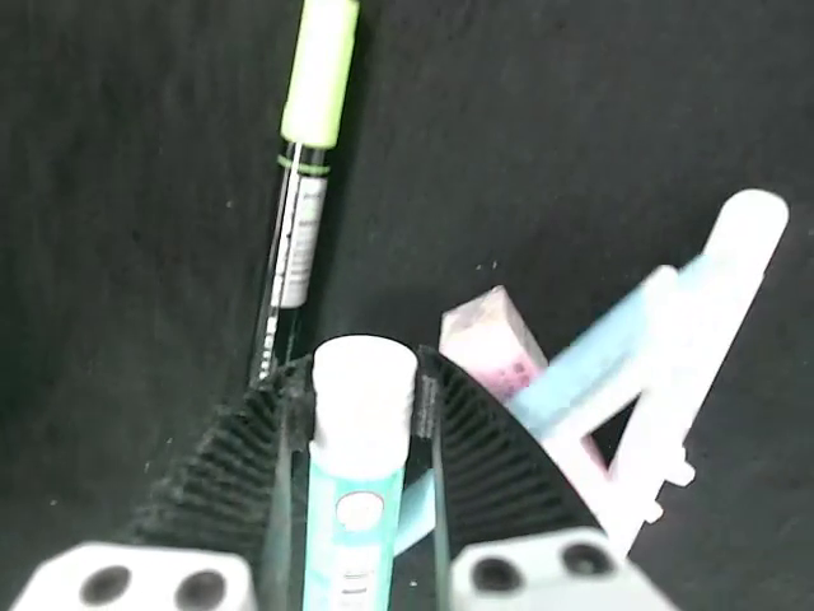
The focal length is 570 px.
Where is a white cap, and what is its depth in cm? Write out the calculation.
Pixel: (369, 432)
Edges: (355, 463), (368, 336)
Apparent size = √((368 - 355)² + (463 - 336)²) = 128 px
Actual size ≈ 2.6 cm
Distance = focal length × actual size / apparent size = 570 × 2.6 / 128 = 11.6 cm
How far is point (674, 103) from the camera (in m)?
0.114
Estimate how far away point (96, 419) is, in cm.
15.3
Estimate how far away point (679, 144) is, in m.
0.117
